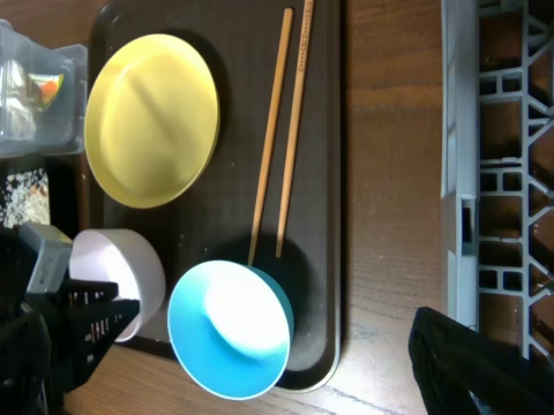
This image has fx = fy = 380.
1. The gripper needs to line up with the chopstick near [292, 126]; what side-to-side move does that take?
61 mm to the right, more or less.
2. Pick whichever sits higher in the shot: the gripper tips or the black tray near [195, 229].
The black tray near [195, 229] is higher in the shot.
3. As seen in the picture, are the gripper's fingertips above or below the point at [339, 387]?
In the picture, the gripper's fingertips are above the point at [339, 387].
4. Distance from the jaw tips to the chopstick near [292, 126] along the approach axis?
Roughly 260 mm.
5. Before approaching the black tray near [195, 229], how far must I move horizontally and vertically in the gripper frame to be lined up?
You'd move 29 mm to the left and 113 mm down.
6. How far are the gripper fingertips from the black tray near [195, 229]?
295 mm away.
